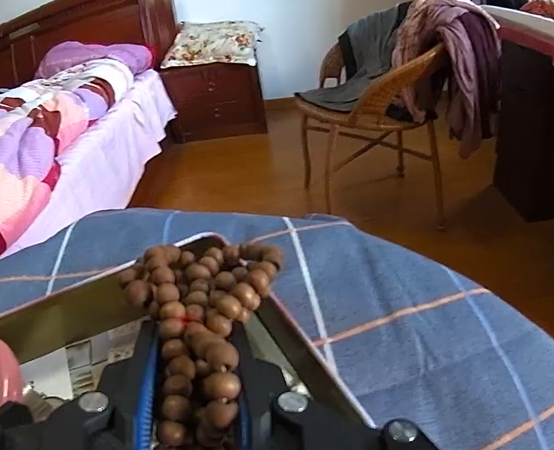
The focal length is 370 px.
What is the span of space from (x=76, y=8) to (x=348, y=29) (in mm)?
1616

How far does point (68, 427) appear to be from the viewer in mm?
58

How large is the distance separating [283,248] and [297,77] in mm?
2184

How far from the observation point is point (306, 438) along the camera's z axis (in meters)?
0.07

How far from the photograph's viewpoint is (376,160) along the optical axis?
63.96 inches

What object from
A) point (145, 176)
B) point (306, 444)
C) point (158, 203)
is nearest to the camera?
point (306, 444)

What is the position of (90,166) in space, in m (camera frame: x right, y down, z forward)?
(-0.534, -0.176, 0.964)

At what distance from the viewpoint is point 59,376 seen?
0.17 meters

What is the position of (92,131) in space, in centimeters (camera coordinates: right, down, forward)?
(-58.7, -31.7, 107.0)

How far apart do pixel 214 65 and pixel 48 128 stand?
45.21 inches

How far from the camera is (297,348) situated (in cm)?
14.2

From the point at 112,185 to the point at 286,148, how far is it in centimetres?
98.0

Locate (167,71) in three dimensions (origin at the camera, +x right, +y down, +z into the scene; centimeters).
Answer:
(-54.0, -82.4, 177.4)

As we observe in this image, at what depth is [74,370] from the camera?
6.80 inches

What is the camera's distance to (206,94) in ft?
6.12

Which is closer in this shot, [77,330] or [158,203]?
[77,330]

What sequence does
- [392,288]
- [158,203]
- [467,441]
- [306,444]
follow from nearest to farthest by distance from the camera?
[306,444] → [467,441] → [392,288] → [158,203]

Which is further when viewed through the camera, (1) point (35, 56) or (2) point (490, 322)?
(1) point (35, 56)

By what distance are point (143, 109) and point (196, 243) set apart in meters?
1.48

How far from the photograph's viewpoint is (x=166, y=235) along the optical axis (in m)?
0.26

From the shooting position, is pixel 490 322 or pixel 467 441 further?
pixel 490 322

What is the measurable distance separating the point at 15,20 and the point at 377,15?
84.25 inches

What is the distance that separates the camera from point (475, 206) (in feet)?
4.26
